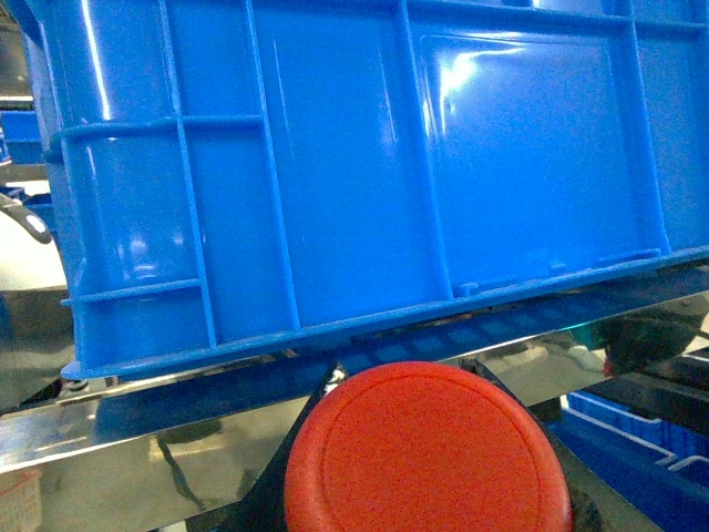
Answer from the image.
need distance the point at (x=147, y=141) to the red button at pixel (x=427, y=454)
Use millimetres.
Approx. 105mm.
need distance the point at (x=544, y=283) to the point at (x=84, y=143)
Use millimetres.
Approx. 162mm.
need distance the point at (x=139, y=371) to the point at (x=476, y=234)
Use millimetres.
Approx. 113mm.
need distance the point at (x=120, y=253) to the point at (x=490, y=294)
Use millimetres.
Approx. 113mm.
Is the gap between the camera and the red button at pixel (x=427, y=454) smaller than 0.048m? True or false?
False.
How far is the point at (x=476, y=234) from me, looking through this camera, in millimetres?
Approx. 157mm.
